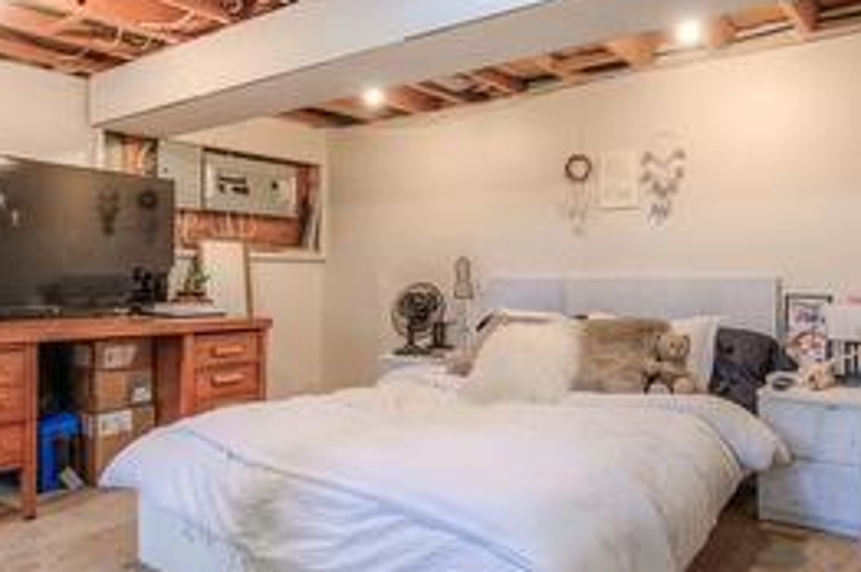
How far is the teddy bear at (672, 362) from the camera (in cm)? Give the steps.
Edge pixels: (672, 331), (672, 394)
True size ≈ 29.0 cm
Size in pixels = 394 − 331 = 63 px
Focal length ≈ 680 px
Distance from the camera = focal length × true size ÷ size in pixels = 680 × 29.0 ÷ 63 = 313.0 cm
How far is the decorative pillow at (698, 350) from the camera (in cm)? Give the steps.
Edge pixels: (704, 315), (704, 392)
True size ≈ 37.9 cm
Size in pixels = 392 − 315 = 77 px
Distance from the camera = focal length × true size ÷ size in pixels = 680 × 37.9 ÷ 77 = 334.7 cm
